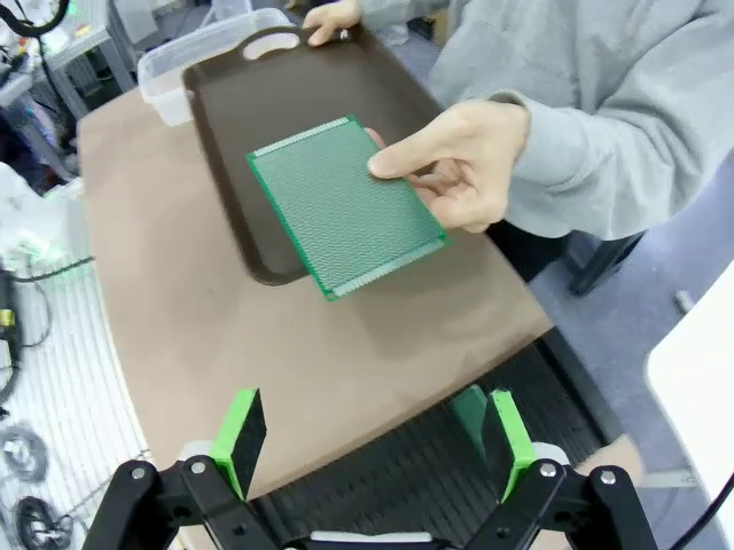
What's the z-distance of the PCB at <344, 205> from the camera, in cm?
26.8
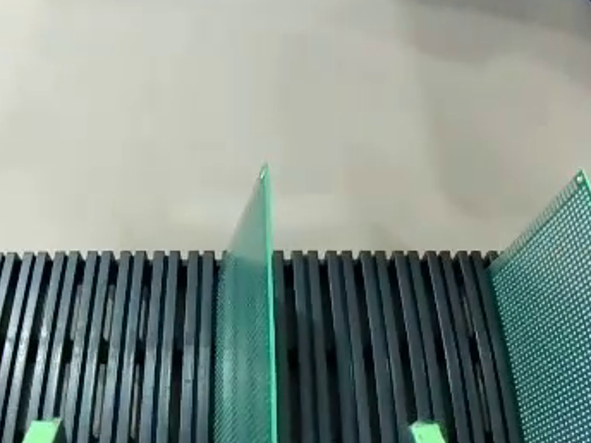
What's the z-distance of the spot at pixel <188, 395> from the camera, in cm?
23.7
